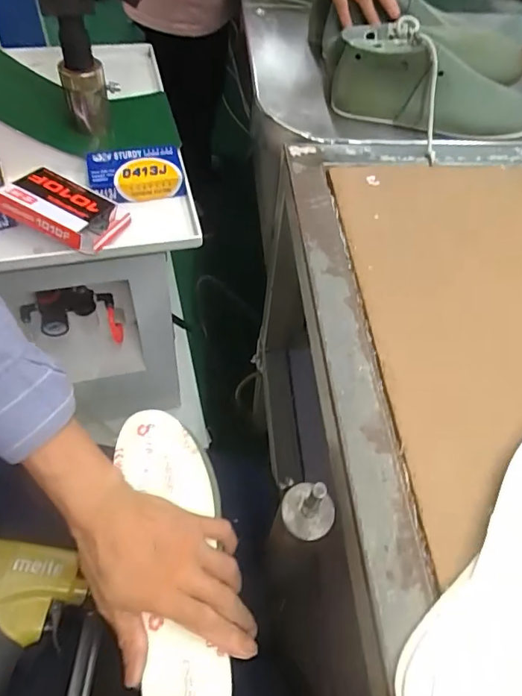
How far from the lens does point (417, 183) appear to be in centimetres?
51.9

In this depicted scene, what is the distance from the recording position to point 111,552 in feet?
1.264

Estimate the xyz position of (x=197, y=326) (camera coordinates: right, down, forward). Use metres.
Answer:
(-0.157, -0.056, 1.205)

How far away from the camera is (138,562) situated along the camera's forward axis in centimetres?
38.7

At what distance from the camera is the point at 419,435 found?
363 millimetres

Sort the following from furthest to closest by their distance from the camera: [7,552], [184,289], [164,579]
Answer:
[184,289]
[7,552]
[164,579]

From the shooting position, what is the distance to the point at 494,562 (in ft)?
1.005

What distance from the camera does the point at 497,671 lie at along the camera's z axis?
0.280 m

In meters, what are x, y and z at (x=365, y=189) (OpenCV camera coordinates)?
(0.113, -0.173, 0.515)

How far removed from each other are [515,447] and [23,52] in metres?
0.952

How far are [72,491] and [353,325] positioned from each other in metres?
0.259

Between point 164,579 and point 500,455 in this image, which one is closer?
point 500,455

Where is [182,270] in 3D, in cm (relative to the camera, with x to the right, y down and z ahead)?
(-19.5, -19.4, 118.9)

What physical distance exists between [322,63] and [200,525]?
0.643 metres

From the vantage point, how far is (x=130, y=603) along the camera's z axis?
381 mm

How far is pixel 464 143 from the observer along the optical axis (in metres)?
0.576

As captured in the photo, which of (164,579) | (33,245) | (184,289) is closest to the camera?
(164,579)

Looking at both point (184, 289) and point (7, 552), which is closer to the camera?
point (7, 552)

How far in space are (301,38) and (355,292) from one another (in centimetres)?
47.7

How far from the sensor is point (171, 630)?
39.1 centimetres

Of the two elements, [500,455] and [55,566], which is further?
[55,566]

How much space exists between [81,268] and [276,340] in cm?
34.3

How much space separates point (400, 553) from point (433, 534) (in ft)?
0.088
